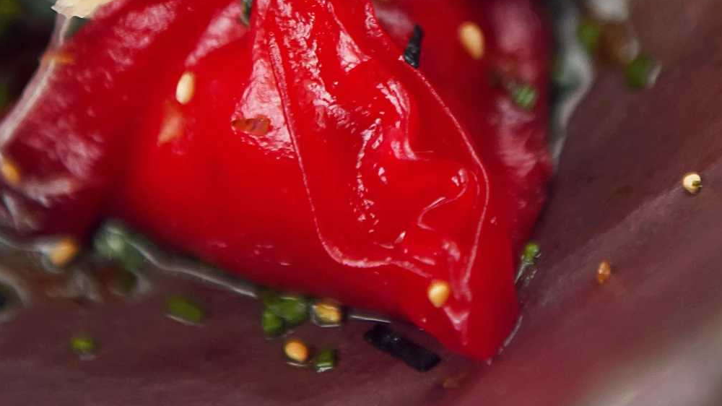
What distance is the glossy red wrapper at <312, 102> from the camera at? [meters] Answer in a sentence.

Its depth is about 0.179 metres.

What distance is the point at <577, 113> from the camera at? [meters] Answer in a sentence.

Its depth is about 0.197 metres.

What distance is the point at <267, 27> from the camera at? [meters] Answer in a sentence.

Its depth is about 0.181 metres.

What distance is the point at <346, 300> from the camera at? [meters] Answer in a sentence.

Its depth is about 0.187 metres.

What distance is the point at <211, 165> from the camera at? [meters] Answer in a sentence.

Its depth is about 0.186 metres.

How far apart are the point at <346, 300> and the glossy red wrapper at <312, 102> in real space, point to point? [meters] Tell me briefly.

Close to 0.022 metres.

